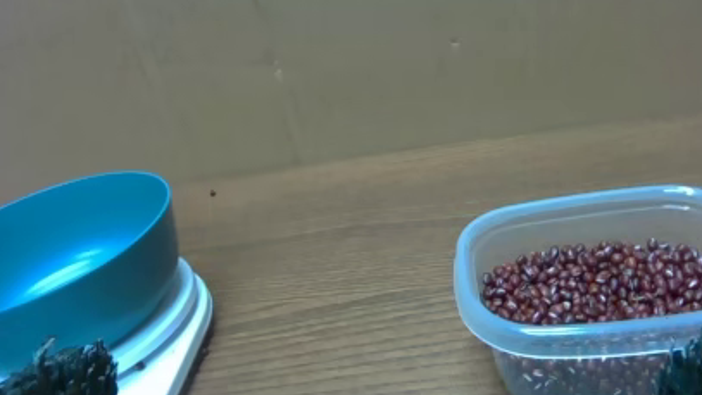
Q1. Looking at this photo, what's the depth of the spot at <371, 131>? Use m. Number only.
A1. 0.62

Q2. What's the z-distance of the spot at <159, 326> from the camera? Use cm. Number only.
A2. 37

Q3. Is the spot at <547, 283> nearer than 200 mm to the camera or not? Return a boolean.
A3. false

